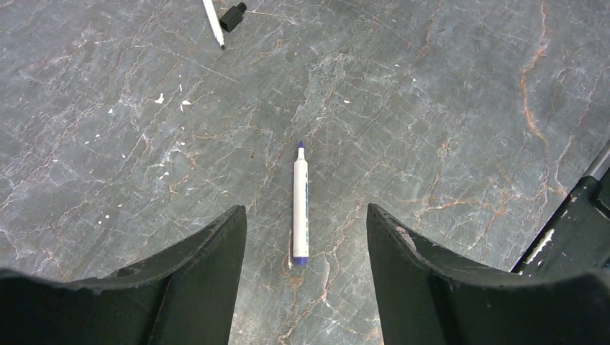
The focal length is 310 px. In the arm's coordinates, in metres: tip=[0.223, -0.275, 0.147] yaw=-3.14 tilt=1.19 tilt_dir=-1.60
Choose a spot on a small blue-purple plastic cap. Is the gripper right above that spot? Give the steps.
Small blue-purple plastic cap: pixel (299, 260)
Going straight down, the gripper lands at: (297, 238)
Offset right in the image: about 0.002 m
Offset up in the image: about -0.018 m
Image right, in the arm's axes = (cos(yaw), sin(yaw)) = (cos(-3.14), sin(-3.14)) = (-1.000, -0.002)
Image up, in the arm's axes = (-sin(yaw), cos(yaw)) = (0.002, -1.000)
Move = offset right * image right + offset up * image up = 0.002 * (-1.000, -0.002) + (-0.018) * (0.002, -1.000) = (-0.002, 0.018) m
New position = tip + move = (0.223, -0.275) + (-0.002, 0.018) = (0.221, -0.257) m
Length of the move = sqrt((-0.002)^2 + 0.018^2) = 0.018 m
Lined up (within 0.02 m)? 0.018 < 0.02, so yes
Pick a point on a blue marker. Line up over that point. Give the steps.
Blue marker: pixel (301, 195)
Going straight down, the gripper lands at: (297, 238)
Offset right in the image: about 0.004 m
Offset up in the image: about 0.039 m
Image right, in the arm's axes = (cos(yaw), sin(yaw)) = (cos(-3.14), sin(-3.14)) = (-1.000, -0.002)
Image up, in the arm's axes = (-sin(yaw), cos(yaw)) = (0.002, -1.000)
Move = offset right * image right + offset up * image up = 0.004 * (-1.000, -0.002) + 0.039 * (0.002, -1.000) = (-0.004, -0.039) m
New position = tip + move = (0.223, -0.275) + (-0.004, -0.039) = (0.219, -0.314) m
Length of the move = sqrt((-0.004)^2 + (-0.039)^2) = 0.039 m
Lined up before the move (within 0.02 m)? 0.039 >= 0.02, so no
